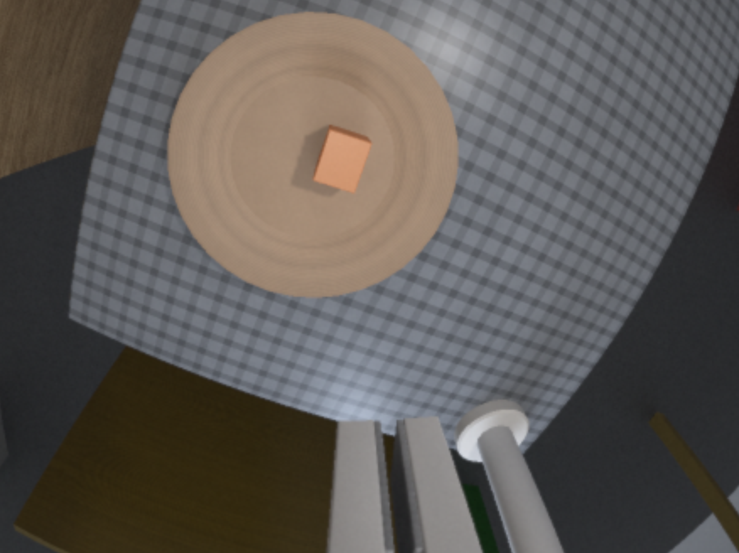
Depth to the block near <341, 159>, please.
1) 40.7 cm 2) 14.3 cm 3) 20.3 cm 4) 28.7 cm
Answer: 4) 28.7 cm
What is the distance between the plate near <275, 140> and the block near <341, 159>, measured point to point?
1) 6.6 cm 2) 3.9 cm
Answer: 1) 6.6 cm
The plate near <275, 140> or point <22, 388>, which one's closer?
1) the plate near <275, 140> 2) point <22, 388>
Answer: 1) the plate near <275, 140>
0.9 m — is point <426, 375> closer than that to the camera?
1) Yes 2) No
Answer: 1) Yes
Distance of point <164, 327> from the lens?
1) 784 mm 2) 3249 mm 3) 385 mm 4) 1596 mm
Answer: 3) 385 mm
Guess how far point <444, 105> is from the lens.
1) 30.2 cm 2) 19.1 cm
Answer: 1) 30.2 cm
